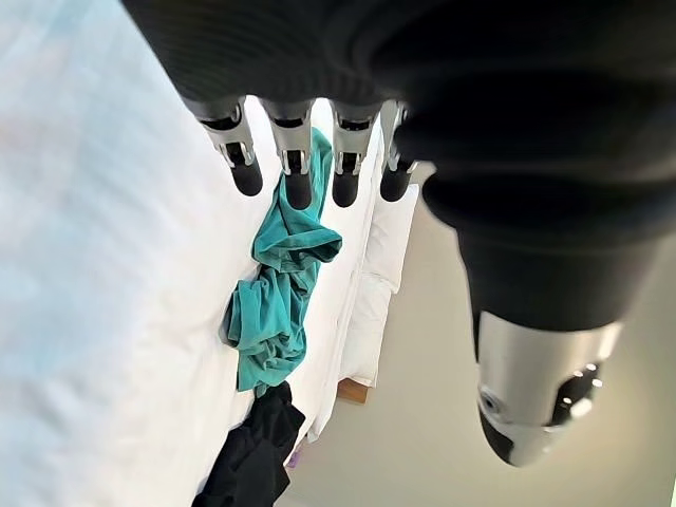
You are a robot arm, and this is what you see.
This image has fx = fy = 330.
1. From this vantage point, how far off is the point at x=359, y=420?
approx. 48.5 inches
2. Tell me the distance between the camera and the point at x=617, y=443.
approx. 44.3 inches
3. Which is the closer of the two, the point at x=101, y=175 or the point at x=406, y=468?
the point at x=101, y=175
